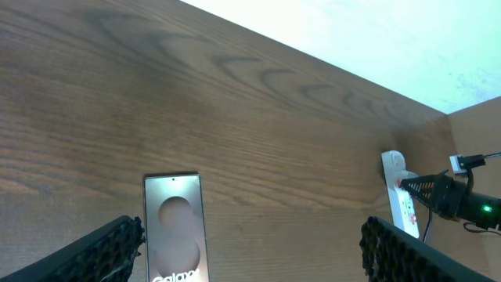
### In the wrist cam, what up/down offset separates the end effector's pointing axis from the phone located at (176, 247)?
A. 19.8 centimetres down B. 19.8 centimetres up
A.

### The gripper must shift which way to line up with the phone located at (176, 247), left or right?
A. left B. right
A.

### Along the approach axis only, how far from the fingertips to the phone located at (176, 247)?
A. 16.4 centimetres B. 23.0 centimetres
A.

